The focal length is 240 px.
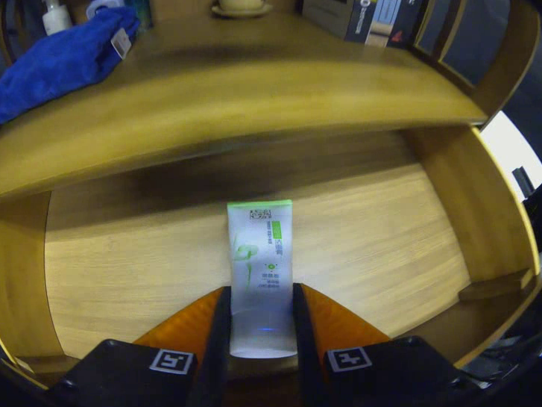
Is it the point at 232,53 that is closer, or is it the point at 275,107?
the point at 275,107

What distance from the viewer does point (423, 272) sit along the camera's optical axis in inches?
9.05

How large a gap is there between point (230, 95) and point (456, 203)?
11.07 inches

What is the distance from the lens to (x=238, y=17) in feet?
0.804

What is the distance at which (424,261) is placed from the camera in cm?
23.5

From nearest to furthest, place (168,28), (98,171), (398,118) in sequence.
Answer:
(98,171), (398,118), (168,28)

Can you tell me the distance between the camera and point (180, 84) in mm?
152

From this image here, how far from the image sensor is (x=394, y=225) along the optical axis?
25.0cm

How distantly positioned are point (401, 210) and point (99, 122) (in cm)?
30.9

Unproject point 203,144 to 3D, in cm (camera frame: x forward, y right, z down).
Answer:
(13.0, -3.8, -3.8)

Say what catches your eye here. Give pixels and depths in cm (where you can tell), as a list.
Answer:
- folded blue towel [60, 62]
- countertop [227, 104]: 14.3 cm
- saucer [242, 13]: 24.0 cm
- wooden drawer [130, 267]
- white pump bottle [55, 13]

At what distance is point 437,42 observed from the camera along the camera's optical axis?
18.1 centimetres

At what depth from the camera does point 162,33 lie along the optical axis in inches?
8.29

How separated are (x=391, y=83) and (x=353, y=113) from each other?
0.078m

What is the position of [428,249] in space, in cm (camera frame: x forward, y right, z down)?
(24.0, 18.5, 6.4)

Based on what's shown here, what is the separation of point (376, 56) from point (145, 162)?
10.05 inches

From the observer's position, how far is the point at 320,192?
0.262 metres

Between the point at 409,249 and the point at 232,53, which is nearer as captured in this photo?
the point at 232,53
